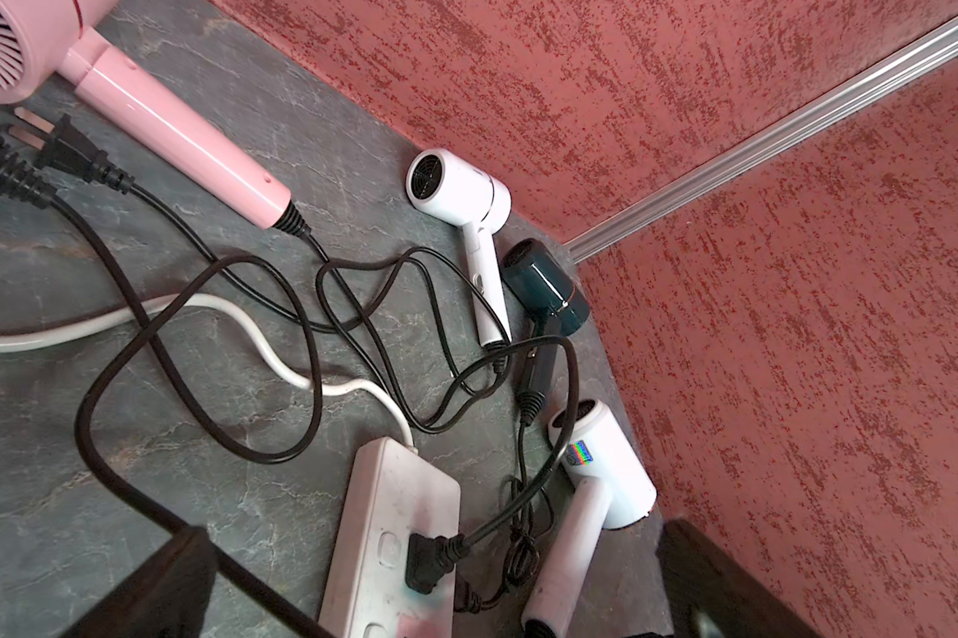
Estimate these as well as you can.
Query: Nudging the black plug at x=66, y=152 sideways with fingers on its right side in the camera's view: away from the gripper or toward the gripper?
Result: away from the gripper
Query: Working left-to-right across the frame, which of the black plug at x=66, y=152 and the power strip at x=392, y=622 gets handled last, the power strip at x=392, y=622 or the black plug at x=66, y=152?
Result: the power strip
